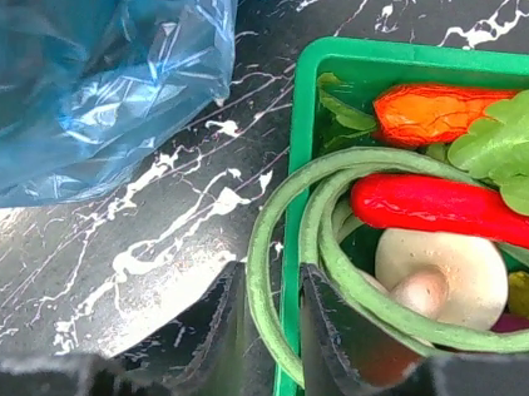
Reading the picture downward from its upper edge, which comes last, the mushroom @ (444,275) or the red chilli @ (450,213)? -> the mushroom
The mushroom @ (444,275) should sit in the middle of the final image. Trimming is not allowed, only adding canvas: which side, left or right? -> right
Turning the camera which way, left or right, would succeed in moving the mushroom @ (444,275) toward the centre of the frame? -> right
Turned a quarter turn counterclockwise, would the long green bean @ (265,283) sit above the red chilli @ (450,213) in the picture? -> no
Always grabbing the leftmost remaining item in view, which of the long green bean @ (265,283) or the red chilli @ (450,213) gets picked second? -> the red chilli
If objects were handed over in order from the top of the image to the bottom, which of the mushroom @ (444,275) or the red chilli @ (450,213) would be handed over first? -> the red chilli
